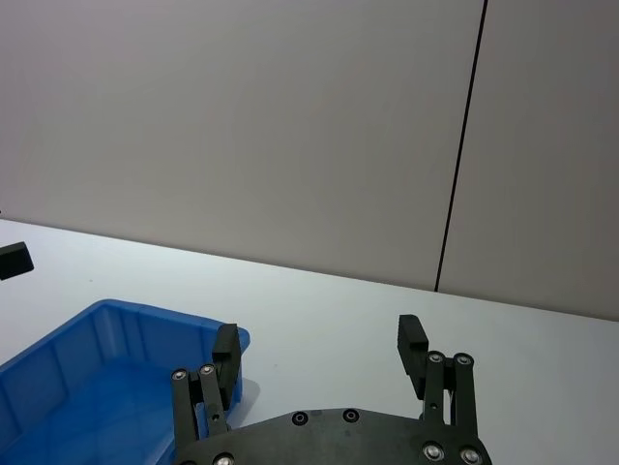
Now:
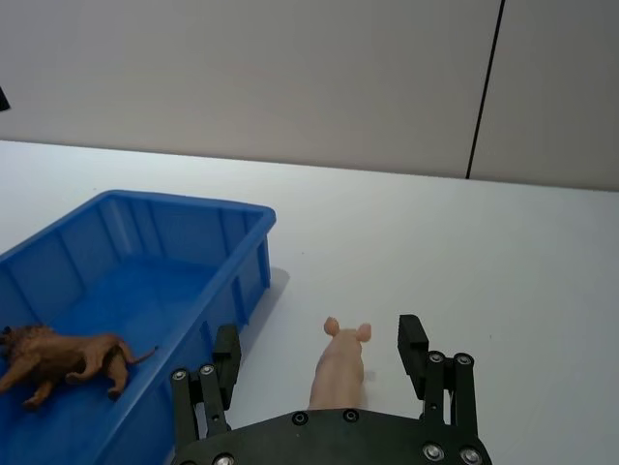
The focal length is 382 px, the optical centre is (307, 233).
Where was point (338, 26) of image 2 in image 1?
[321, 155]
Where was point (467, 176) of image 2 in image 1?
[436, 289]
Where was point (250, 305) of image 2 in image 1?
hidden
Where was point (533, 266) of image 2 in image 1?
[485, 391]
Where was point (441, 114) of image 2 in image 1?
[411, 233]
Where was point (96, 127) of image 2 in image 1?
[100, 216]
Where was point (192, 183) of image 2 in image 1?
[182, 280]
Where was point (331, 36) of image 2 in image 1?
[315, 162]
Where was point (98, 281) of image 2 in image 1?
[81, 385]
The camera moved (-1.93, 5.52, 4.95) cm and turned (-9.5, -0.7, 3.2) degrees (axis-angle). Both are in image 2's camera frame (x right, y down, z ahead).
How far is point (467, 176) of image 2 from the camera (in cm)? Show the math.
In image 1: (436, 289)
Lens distortion: small
Corrected for the turn = (436, 289) rotated by (9.5, 0.7, -3.2) degrees = (441, 218)
Shift in y = 218 − 176 = 42 px
Pixels from centre = 218 − 233 = -15 px
Depth = (focal length × move down − pixels from centre × move ahead) / shift = (382 × 5.52 − (-15) × 4.95) / 42 = (2108.64 − (-74.25)) / 42 = 2182.89 / 42 = 52.0 cm
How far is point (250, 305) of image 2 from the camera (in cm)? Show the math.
In image 1: hidden, so can't triangulate
Estimated depth ≈ 31.7 cm
